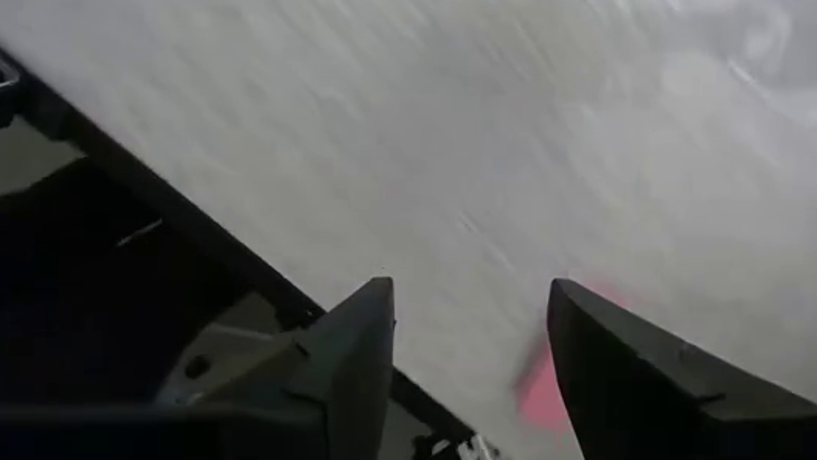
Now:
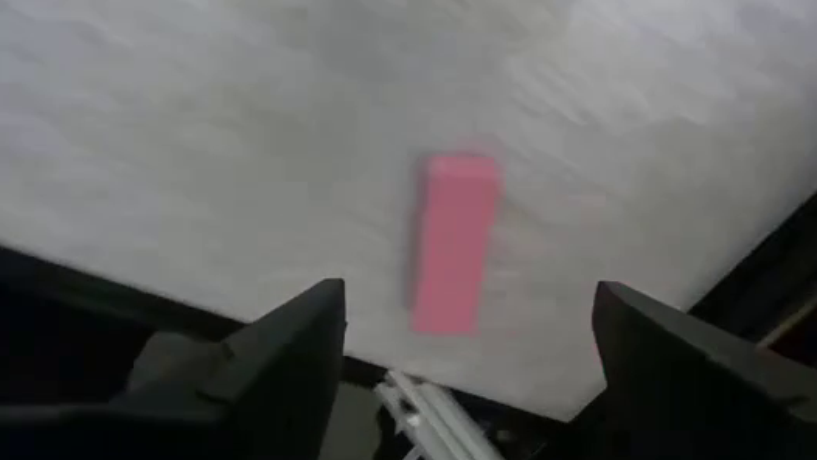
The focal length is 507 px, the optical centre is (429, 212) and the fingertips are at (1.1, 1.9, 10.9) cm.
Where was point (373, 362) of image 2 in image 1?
[465, 423]
